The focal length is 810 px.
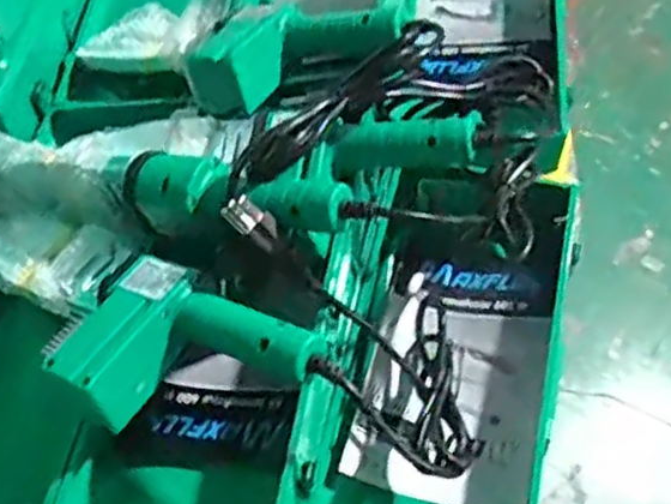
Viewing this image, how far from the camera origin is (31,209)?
650 mm

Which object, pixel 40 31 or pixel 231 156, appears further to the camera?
pixel 40 31

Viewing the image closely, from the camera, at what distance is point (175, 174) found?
559 mm

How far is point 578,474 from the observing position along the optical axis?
4.315ft

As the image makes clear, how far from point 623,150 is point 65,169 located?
47.46 inches

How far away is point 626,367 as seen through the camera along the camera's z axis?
137.7 centimetres

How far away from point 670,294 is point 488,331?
37.20 inches

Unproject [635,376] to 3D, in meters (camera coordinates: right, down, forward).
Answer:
(0.513, 0.213, 1.373)

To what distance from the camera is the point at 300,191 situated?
523 mm

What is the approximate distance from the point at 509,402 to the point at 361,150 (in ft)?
0.719

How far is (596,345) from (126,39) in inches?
40.44

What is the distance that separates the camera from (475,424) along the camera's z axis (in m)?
0.603

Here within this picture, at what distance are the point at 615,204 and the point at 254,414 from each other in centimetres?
113.3

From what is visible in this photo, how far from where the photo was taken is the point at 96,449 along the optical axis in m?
0.570

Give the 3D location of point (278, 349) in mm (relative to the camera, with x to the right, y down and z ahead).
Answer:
(-34, 58, 478)

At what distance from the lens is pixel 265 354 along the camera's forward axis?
0.481m

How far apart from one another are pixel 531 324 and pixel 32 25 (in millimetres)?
508

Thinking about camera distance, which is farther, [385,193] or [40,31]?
[40,31]

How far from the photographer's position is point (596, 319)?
1454 millimetres

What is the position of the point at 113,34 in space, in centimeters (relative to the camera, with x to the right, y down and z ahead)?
(-20.4, -19.8, 75.6)
